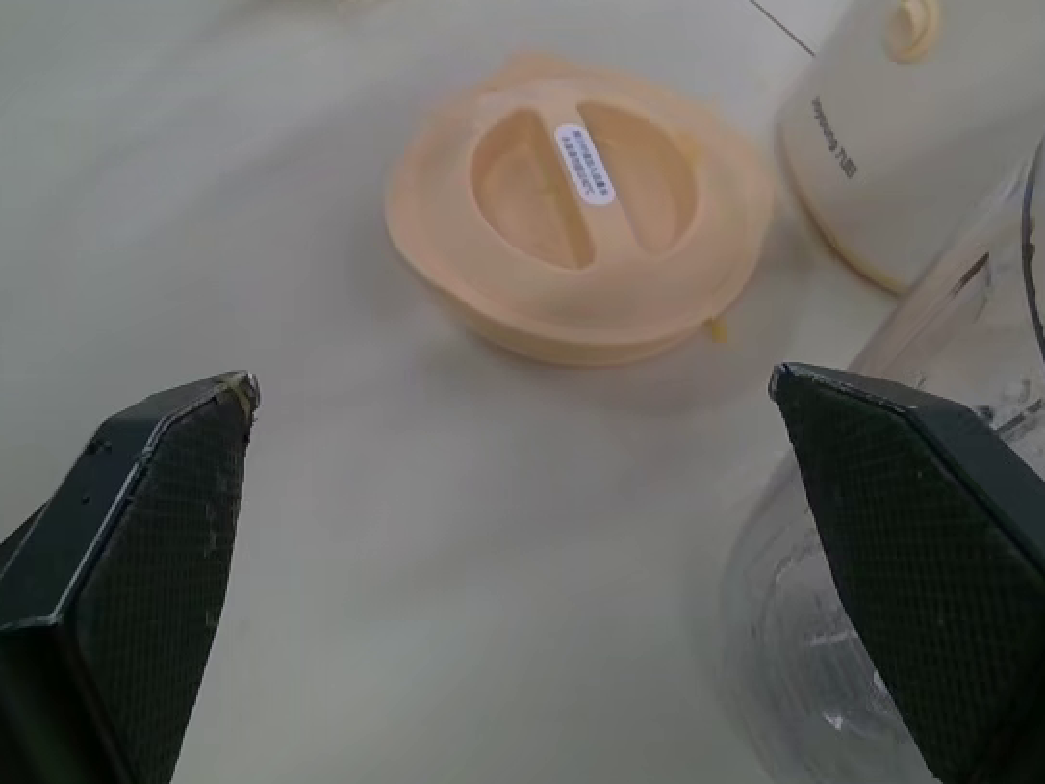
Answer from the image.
Q: For a 0.062 metres opening, is the lid @ 584,212 narrow enough?
A: No
Q: Let me know the depth of the lid @ 584,212.
A: 0.263 metres.
